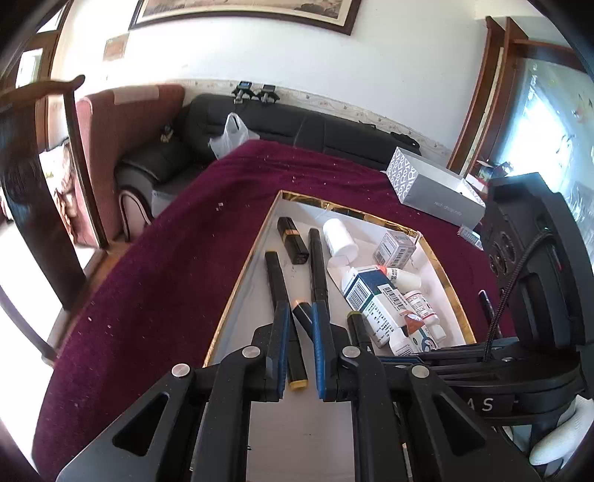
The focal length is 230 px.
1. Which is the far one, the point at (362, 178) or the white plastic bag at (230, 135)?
the white plastic bag at (230, 135)
